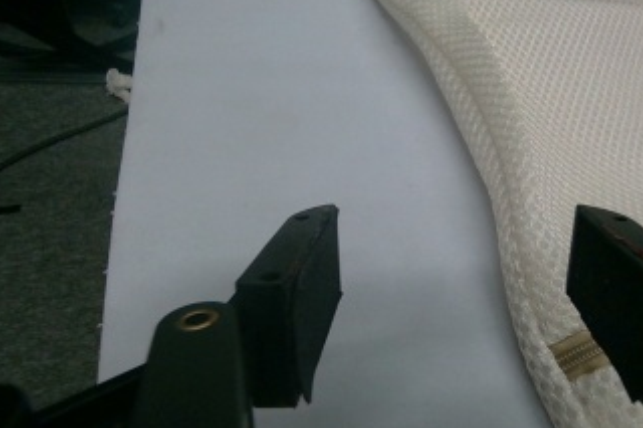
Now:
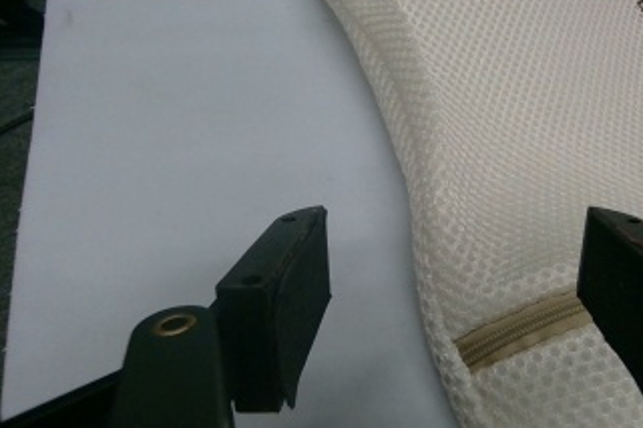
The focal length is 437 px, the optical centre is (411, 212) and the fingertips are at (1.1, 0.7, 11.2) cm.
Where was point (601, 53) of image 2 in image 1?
out of view
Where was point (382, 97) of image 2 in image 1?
[460, 111]
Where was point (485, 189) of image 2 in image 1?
[565, 202]
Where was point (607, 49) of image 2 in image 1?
out of view
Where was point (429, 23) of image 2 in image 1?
[503, 45]
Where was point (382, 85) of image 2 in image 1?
[460, 99]
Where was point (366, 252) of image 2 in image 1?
[449, 254]
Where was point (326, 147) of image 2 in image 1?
[407, 156]
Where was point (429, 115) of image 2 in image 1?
[514, 126]
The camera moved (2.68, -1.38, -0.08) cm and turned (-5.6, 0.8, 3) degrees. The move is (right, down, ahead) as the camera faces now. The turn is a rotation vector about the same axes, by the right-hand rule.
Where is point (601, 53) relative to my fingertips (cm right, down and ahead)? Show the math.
Same point in image 1: out of view, so can't triangulate
Depth ≈ 21.7 cm
Right of the camera = (x - centre x) × depth / focal length = (601 - 411) × 21.7 / 437 = 9.4 cm
Down from the camera = (y - centre y) × depth / focal length = (53 - 212) × 21.7 / 437 = -7.9 cm
Offset = (right, down, depth) - fingertips = (9.4, -7.9, 21.7) - (1.1, 0.7, 11.2) = (8.3, -8.6, 10.5) cm
Between the fingers? no
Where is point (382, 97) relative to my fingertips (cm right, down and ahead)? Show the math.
Same point in image 1: (460, 111)
Lens distortion: small
Without the rotation = (460, 111) rotated by (5.6, -0.8, -3) degrees = (448, 63)
Disparity in x = 448 - 382 = 66 px
Pixels from centre = 448 - 411 = 37 px
Depth = (focal length × move right - pixels from centre × move ahead) / disparity = (437 × 2.68 - 37 × (-0.08)) / 66 = (1171.16 - (-2.96)) / 66 = 1174.12 / 66 = 17.8 cm
Right of the camera = (x - centre x) × depth / focal length = (382 - 411) × 17.8 / 437 = -1.2 cm
Down from the camera = (y - centre y) × depth / focal length = (97 - 212) × 17.8 / 437 = -4.7 cm
Offset = (right, down, depth) - fingertips = (-1.2, -4.7, 17.8) - (1.1, 0.7, 11.2) = (-2.3, -5.4, 6.6) cm
Between the fingers? no
